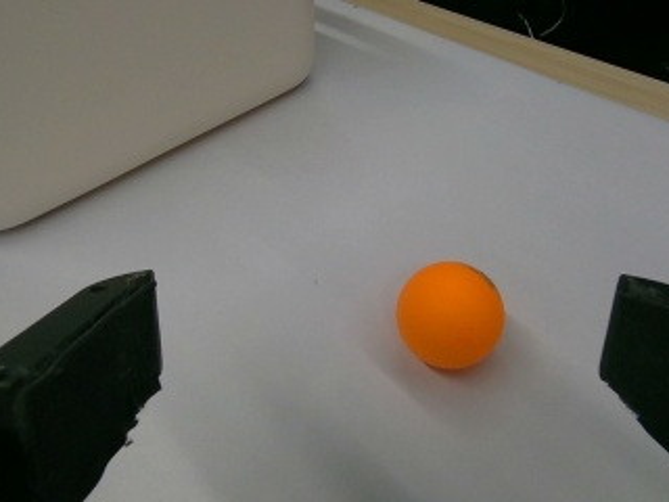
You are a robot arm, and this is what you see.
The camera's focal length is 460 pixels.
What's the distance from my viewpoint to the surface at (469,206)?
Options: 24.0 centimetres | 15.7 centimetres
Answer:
24.0 centimetres
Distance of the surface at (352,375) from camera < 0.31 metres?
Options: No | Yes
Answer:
Yes
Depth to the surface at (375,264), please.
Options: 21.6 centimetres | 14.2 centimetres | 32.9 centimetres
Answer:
21.6 centimetres
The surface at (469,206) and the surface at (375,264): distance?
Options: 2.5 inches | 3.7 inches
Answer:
2.5 inches
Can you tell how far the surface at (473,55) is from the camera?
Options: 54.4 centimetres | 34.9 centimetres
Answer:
34.9 centimetres
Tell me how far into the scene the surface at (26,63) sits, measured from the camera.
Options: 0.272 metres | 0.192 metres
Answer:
0.192 metres
